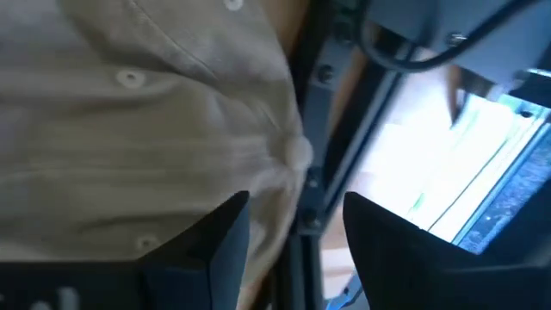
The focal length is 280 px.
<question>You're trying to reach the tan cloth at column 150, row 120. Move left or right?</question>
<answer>Left.</answer>
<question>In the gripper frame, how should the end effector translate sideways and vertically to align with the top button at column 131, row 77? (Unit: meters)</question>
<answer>Left: 0.073 m, then up: 0.044 m.</answer>
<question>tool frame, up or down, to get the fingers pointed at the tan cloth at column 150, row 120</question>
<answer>Up.</answer>
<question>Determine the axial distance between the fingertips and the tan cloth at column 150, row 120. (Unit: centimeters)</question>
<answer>Approximately 3.4 cm.</answer>
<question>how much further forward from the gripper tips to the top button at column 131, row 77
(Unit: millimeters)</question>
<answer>Approximately 31 mm.</answer>
